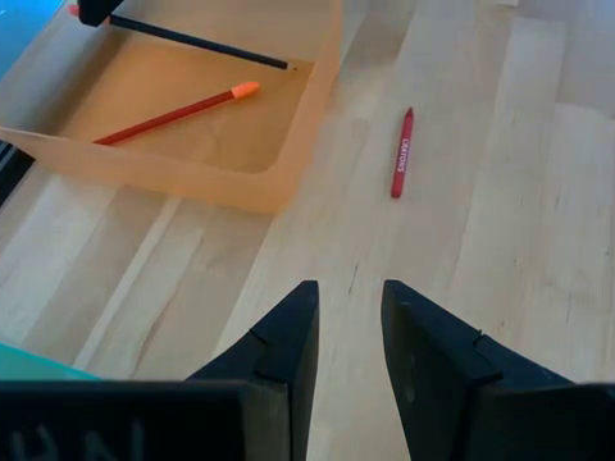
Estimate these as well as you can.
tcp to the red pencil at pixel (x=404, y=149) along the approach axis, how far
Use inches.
About 9.6 inches.
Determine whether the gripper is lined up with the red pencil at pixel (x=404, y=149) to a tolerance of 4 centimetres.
No.
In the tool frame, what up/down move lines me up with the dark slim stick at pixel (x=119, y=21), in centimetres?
11.6 centimetres up.
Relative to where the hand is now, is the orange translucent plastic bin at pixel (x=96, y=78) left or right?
Left.
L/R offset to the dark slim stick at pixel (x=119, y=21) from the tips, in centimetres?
20.4 centimetres to the left.
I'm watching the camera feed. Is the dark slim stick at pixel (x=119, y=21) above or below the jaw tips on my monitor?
Above.
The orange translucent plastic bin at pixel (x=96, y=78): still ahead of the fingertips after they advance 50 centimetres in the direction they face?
No.
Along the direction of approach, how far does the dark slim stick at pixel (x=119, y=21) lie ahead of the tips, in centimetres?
About 36.3 centimetres.
